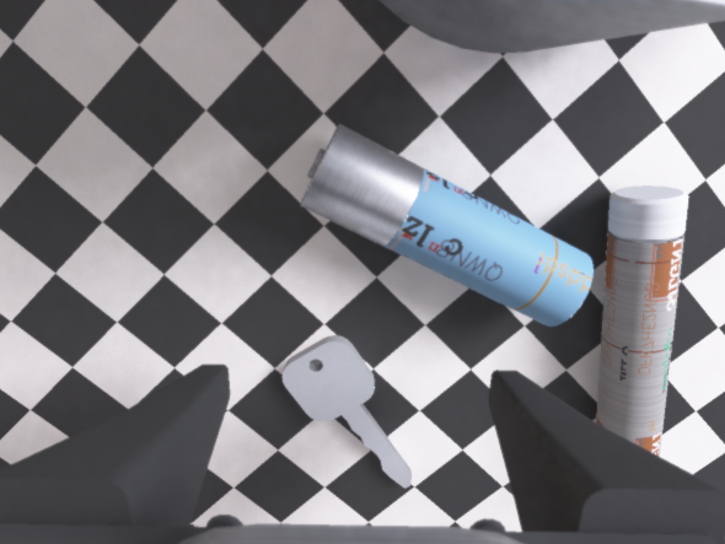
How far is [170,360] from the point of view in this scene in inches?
5.95

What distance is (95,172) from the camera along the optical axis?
0.435 feet

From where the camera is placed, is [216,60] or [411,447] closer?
[216,60]

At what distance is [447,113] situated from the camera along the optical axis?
12.9cm

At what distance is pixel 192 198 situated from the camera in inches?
5.32

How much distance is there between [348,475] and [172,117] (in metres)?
0.116

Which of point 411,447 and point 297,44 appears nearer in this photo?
point 297,44

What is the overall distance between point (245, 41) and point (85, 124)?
1.74 inches

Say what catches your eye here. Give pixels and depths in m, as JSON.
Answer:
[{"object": "battery", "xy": [446, 229], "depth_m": 0.118}, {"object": "key", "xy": [342, 396], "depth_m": 0.152}, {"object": "marker", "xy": [639, 310], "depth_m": 0.131}]

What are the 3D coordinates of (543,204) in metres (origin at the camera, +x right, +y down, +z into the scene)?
(0.048, -0.018, 0.137)

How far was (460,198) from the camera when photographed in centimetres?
12.0

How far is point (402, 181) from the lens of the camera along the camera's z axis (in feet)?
0.380

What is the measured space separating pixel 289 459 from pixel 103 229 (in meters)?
0.086

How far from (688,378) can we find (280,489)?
13.0 centimetres

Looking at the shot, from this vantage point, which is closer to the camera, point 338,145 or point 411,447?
point 338,145

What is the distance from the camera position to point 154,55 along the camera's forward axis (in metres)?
0.123

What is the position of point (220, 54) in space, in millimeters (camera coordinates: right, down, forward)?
(-33, -51, 124)

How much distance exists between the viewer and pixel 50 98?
0.415 feet
